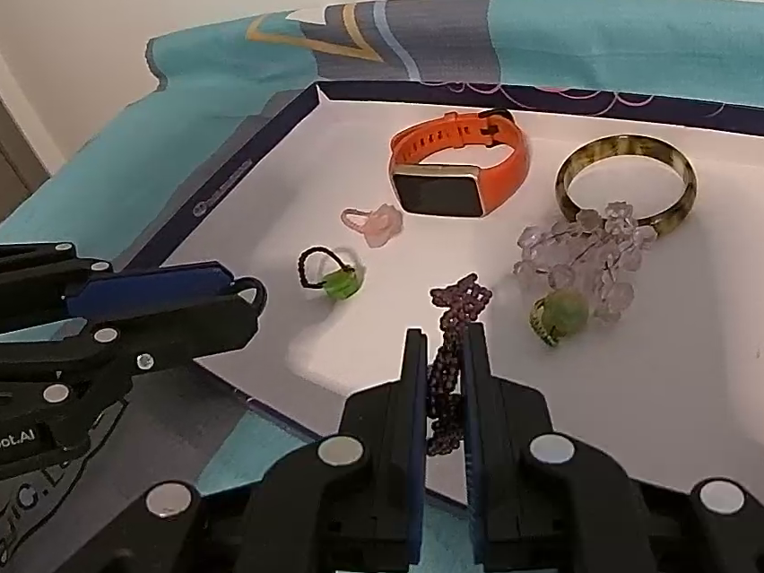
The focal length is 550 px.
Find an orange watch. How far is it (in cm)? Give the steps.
Pixel: (433, 190)
Edge pixels: (389, 167), (529, 161)
Span in pixels = √((529 - 389)² + (167 - 161)²) = 140 px
True span ≈ 6.4 cm
Depth = focal length · true span / span in pixels = 550 · 6.4 / 140 = 25.1 cm
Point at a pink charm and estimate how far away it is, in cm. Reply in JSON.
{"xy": [383, 222], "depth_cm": 24.8}
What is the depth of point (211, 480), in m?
0.180
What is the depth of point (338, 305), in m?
0.229
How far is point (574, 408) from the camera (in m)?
0.168
